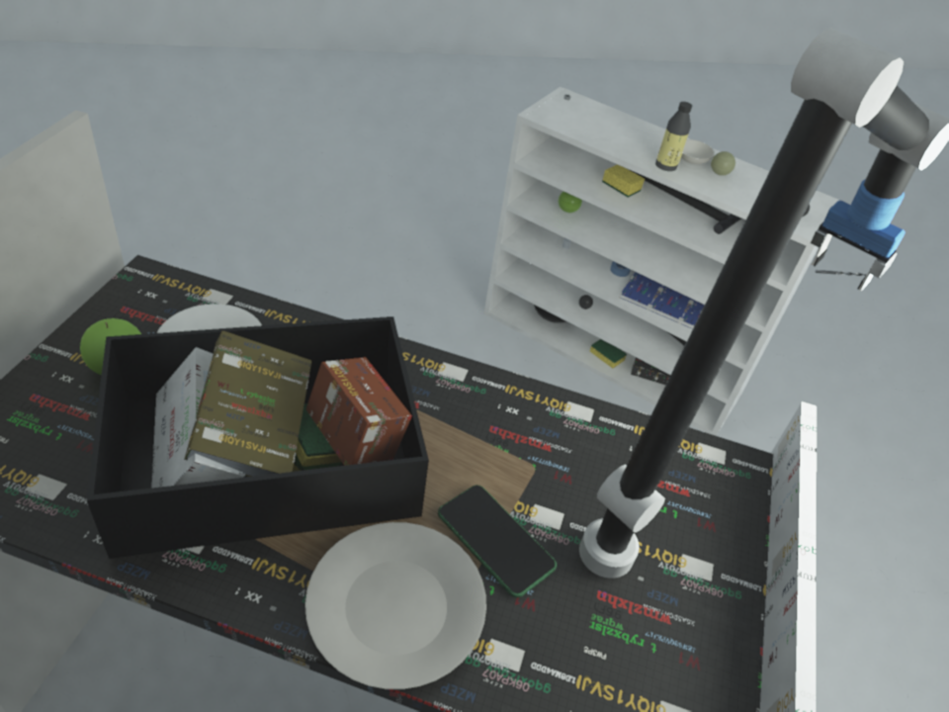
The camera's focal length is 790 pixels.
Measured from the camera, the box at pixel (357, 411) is 95.3 cm away.
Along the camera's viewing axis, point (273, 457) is 95.2 cm out.
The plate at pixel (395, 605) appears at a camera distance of 93.9 cm.
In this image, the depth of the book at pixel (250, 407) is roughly 97.3 cm.
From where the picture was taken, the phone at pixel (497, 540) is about 101.4 cm away.
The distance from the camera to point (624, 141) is 196.3 cm.
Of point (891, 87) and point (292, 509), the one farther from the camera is point (292, 509).
